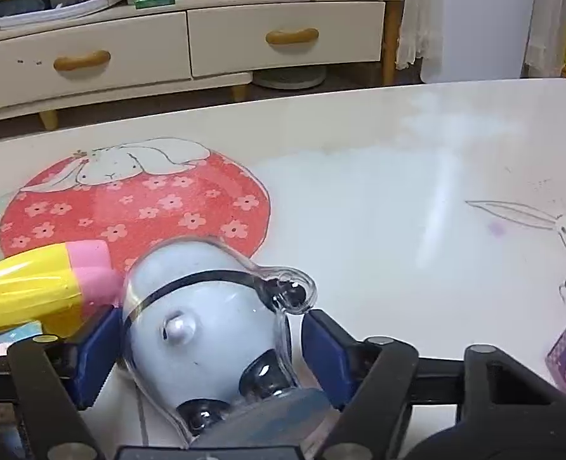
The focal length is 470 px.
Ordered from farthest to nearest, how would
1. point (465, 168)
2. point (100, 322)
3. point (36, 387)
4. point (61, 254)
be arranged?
point (465, 168)
point (61, 254)
point (100, 322)
point (36, 387)

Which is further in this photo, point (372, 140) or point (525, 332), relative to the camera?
point (372, 140)

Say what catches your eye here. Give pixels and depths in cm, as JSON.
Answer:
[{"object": "cabinet", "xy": [110, 50], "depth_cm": 100.0}, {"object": "grey figurine", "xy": [207, 328], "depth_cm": 11.8}, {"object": "table", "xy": [365, 157], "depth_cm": 27.5}]

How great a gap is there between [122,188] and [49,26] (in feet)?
3.028

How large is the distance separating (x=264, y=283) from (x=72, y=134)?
0.715 ft

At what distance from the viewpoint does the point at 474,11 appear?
3.626ft

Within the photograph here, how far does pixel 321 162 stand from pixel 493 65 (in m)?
1.180

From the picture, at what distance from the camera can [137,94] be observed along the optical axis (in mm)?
1092

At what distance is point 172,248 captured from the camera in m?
0.138

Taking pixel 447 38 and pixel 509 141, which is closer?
pixel 509 141

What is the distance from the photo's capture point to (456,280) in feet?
0.664

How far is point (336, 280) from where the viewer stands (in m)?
0.202

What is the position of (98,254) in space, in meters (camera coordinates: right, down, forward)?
(-0.068, 0.010, 0.165)

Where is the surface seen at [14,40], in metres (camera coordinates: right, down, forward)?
(-0.610, -0.440, 0.901)

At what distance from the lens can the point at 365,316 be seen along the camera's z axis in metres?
0.187

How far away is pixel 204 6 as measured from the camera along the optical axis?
39.86 inches

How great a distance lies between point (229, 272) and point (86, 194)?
5.71 inches

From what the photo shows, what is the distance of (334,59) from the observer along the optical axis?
1.200 m
